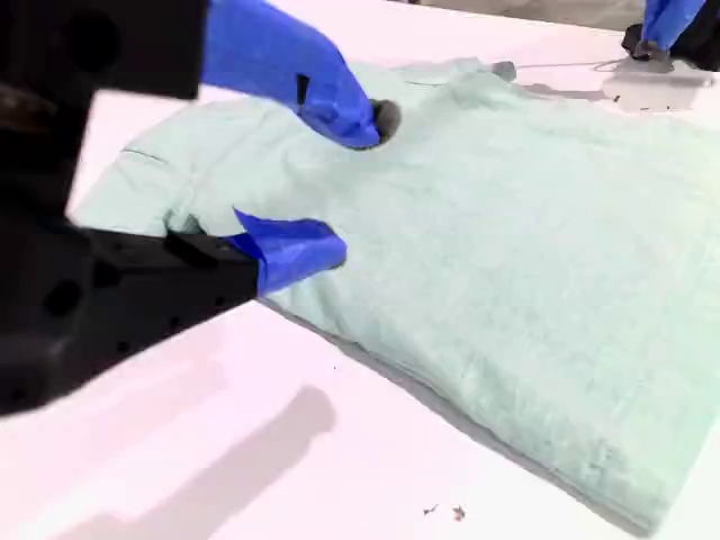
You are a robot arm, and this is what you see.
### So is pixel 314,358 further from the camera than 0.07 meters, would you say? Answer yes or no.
Yes

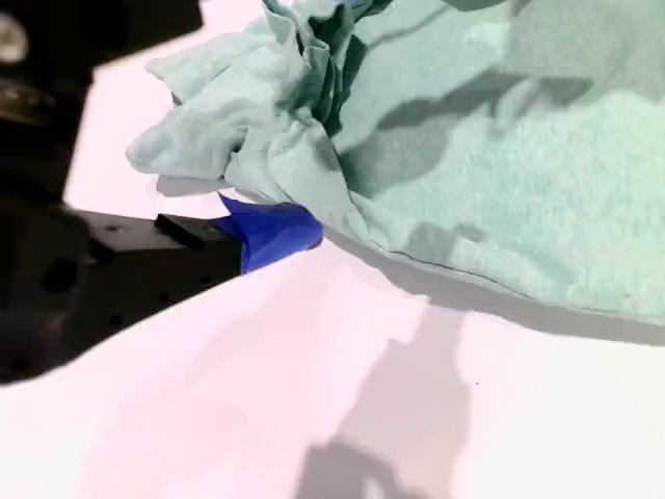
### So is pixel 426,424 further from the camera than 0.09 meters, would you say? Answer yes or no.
Yes

